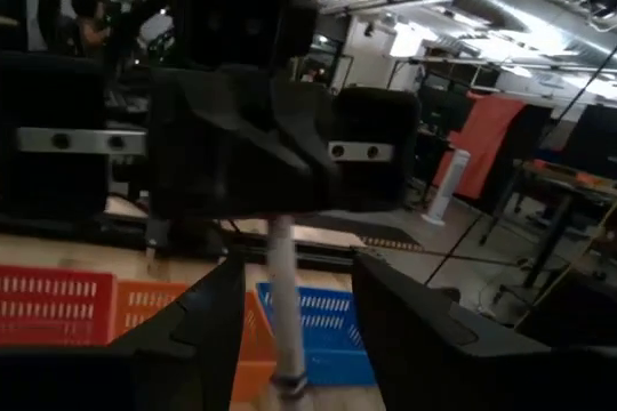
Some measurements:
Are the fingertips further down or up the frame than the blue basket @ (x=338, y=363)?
The fingertips are further up in the frame.
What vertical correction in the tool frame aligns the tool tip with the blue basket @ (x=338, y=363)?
It's 22.1 cm down.
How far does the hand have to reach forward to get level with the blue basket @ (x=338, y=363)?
Approx. 19.5 cm.
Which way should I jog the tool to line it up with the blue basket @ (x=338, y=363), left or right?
Right, I think.
